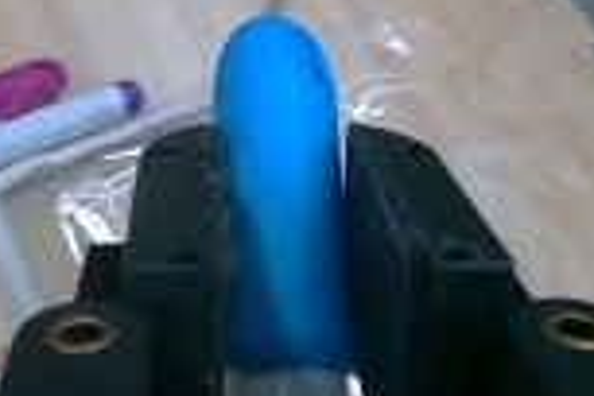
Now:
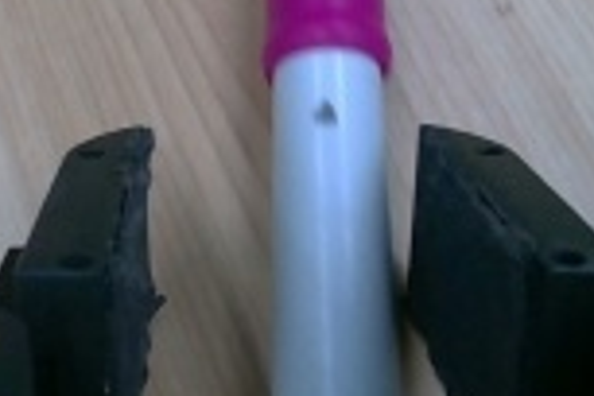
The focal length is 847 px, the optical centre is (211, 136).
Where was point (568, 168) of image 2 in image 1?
out of view
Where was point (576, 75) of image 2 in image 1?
out of view
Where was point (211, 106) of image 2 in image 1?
out of view
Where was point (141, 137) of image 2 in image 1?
on the gripper
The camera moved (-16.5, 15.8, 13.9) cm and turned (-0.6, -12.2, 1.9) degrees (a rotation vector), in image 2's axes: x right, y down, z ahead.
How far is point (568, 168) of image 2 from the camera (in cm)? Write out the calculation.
Same point in image 1: out of view, so can't triangulate
Depth by eye ≈ 11.9 cm
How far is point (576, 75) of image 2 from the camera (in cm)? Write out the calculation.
Same point in image 1: out of view, so can't triangulate
Depth by eye ≈ 12.5 cm
